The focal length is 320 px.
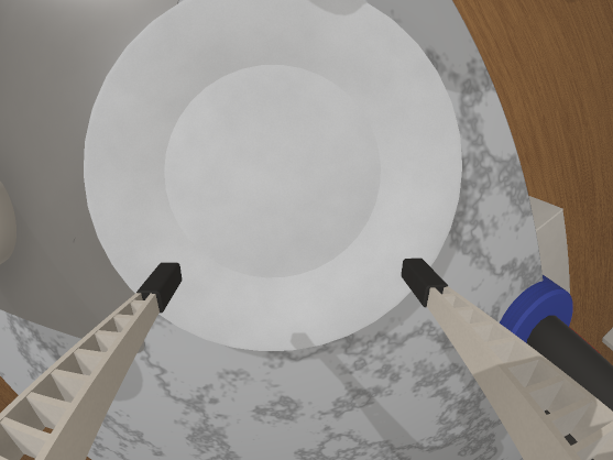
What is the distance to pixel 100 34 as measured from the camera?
0.469 feet

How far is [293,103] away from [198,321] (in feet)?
0.471

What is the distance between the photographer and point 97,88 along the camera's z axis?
0.505 ft

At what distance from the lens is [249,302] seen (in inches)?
7.74

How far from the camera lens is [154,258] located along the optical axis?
0.179 m

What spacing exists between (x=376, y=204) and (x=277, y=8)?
0.413ft

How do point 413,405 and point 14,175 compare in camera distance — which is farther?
point 413,405

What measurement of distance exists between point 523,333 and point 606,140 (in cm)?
168.3

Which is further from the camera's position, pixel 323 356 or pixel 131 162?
pixel 323 356

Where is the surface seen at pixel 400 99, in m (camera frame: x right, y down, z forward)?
(0.053, -0.073, 0.165)

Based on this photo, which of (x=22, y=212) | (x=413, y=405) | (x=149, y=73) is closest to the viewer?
(x=149, y=73)

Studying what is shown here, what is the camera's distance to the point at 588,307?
1.407 metres

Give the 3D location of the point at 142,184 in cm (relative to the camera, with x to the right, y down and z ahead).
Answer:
(-9.5, -2.7, 16.8)

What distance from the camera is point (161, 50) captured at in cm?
14.0

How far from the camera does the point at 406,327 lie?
0.229m

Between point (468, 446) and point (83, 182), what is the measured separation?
1.596 feet

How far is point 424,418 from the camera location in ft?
0.891
